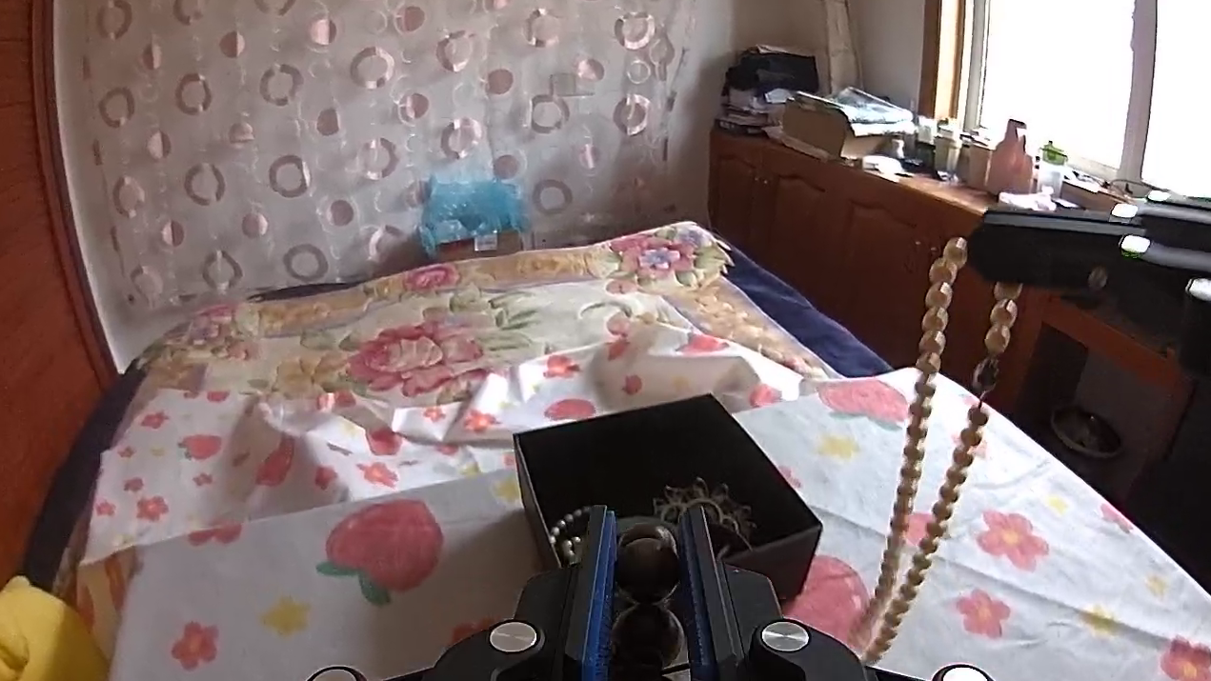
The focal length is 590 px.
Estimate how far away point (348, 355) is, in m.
1.06
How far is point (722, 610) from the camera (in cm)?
8.7
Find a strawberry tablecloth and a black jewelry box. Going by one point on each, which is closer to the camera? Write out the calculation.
Strawberry tablecloth: at (287, 588), depth ~ 28.4 cm
Black jewelry box: at (649, 469), depth ~ 36.2 cm
Compare the depths: 28.4 < 36.2
Closer to the camera: strawberry tablecloth
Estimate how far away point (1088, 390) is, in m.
1.40
